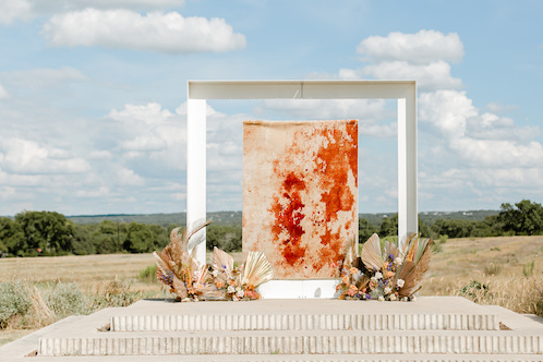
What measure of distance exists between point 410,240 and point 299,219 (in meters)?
1.85

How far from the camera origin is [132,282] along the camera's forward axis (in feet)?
52.4

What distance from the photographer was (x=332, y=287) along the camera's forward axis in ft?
34.8

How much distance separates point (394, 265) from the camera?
1020 centimetres

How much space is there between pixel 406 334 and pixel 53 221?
138 feet

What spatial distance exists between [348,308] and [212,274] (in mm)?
2458

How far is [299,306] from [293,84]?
148 inches

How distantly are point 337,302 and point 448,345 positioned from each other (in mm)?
2260

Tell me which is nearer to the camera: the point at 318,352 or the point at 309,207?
the point at 318,352

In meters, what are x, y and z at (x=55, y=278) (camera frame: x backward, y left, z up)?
(-14.20, 4.67, -2.11)

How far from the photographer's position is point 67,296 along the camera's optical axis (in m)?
12.4

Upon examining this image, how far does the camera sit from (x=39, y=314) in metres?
11.7

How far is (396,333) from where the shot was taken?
831 centimetres

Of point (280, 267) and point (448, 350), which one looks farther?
point (280, 267)

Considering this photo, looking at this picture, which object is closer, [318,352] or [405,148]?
[318,352]

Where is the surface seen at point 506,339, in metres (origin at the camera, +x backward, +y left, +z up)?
(-7.99, -2.96, -2.00)

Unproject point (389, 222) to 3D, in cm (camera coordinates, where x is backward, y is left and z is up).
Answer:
(-1611, -299, -106)

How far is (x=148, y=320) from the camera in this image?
28.9 ft

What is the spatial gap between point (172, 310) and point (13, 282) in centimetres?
462

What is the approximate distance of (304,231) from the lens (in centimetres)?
1058

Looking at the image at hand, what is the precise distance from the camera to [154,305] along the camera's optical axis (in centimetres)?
970
